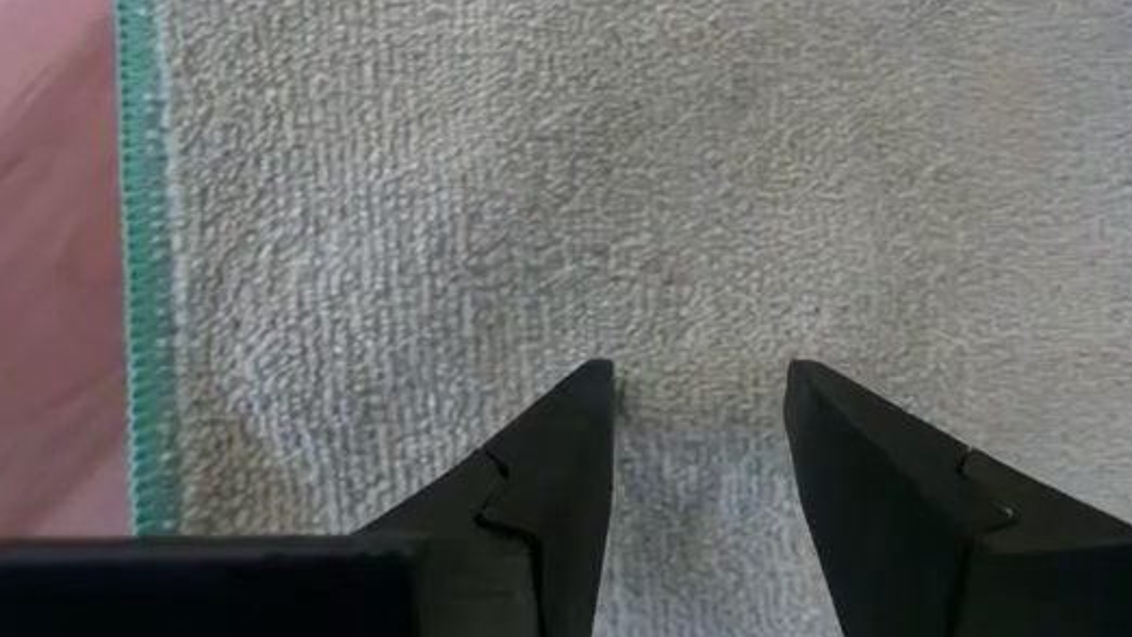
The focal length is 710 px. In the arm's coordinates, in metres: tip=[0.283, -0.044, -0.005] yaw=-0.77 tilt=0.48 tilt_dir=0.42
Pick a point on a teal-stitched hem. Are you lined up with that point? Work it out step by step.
Teal-stitched hem: pixel (152, 421)
Where the gripper would land: (694, 390)
Error right in the image ≈ -0.084 m
Error up in the image ≈ -0.004 m
Image right, in the arm's axes = (cos(yaw), sin(yaw)) = (cos(-0.77), sin(-0.77)) = (0.718, -0.696)
Image up, in the arm's axes = (-sin(yaw), cos(yaw)) = (0.696, 0.718)
Move = error right · image right + error up · image up = -0.084 · (0.718, -0.696) + (-0.004) · (0.696, 0.718) = (-0.063, 0.056) m
Target = tip + move = (0.283, -0.044) + (-0.063, 0.056) = (0.220, 0.012) m
Length of the move = √((-0.063)² + 0.056²) = 0.084 m
Lined up (within 0.02 m)? 0.084 ≥ 0.02, so no
